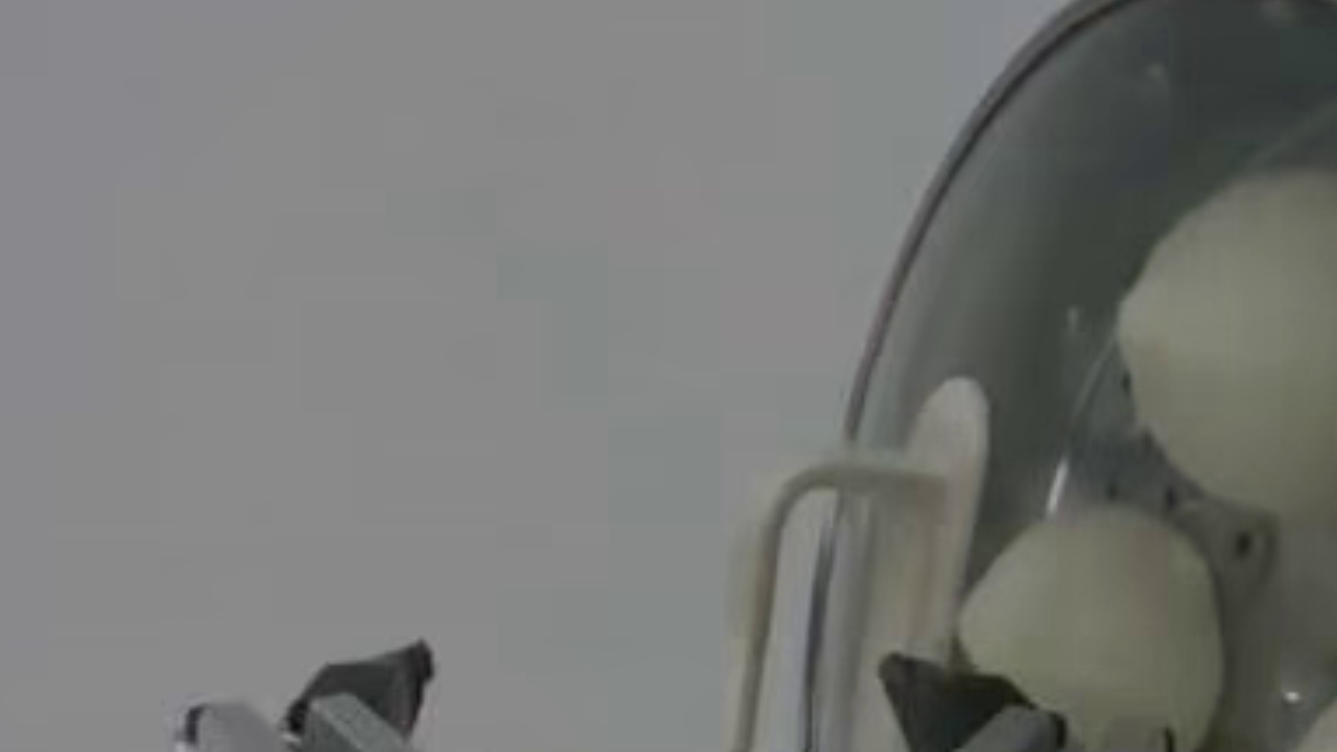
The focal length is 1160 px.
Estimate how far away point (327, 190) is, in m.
0.569
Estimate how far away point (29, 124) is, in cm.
55.7
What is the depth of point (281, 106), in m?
0.565
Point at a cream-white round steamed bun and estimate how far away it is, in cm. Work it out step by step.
Pixel: (1303, 299)
Edge pixels: (1298, 173), (1298, 515)
Size in pixels = 515 - 173 = 342 px
True size ≈ 7.5 cm
Depth = focal length · true size / size in pixels = 1160 · 7.5 / 342 = 25.4 cm
